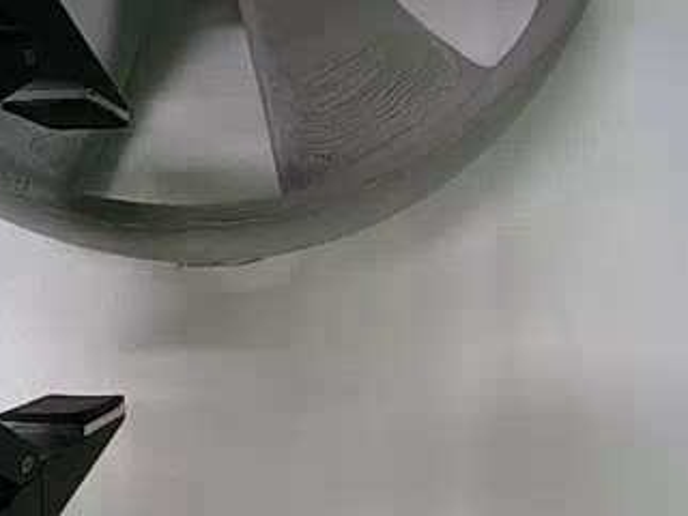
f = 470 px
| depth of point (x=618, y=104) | 21 centimeters |
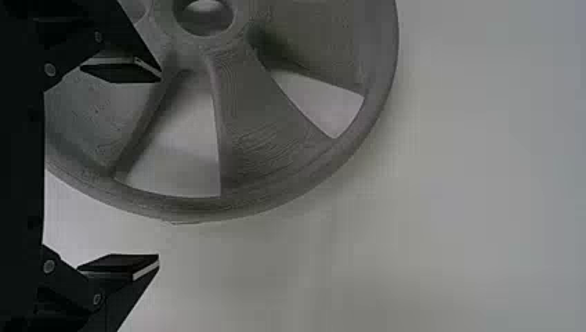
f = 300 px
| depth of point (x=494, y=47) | 31 centimeters |
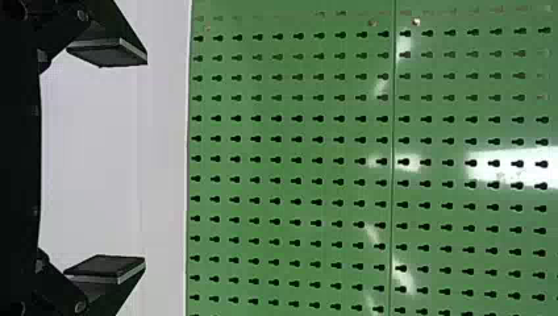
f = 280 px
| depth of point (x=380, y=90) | 68 centimeters |
